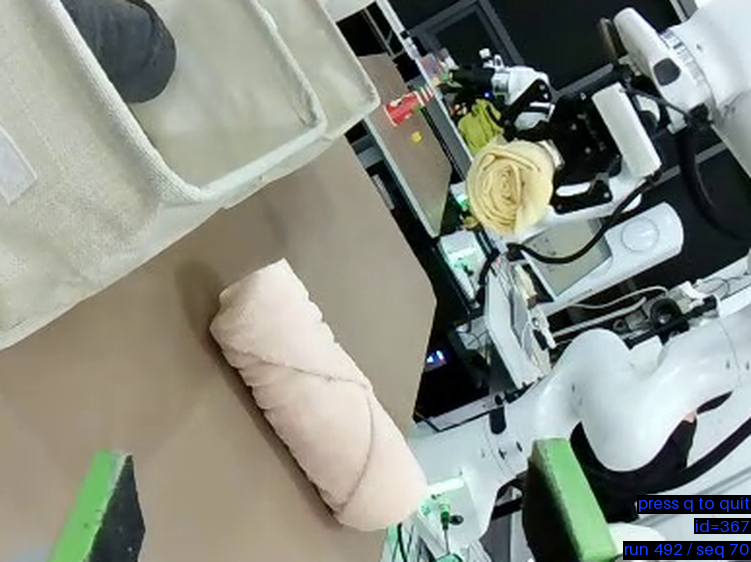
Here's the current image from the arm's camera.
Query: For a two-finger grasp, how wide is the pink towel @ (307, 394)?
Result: About 3.0 inches.
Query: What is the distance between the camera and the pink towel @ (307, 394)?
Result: About 19.0 inches.
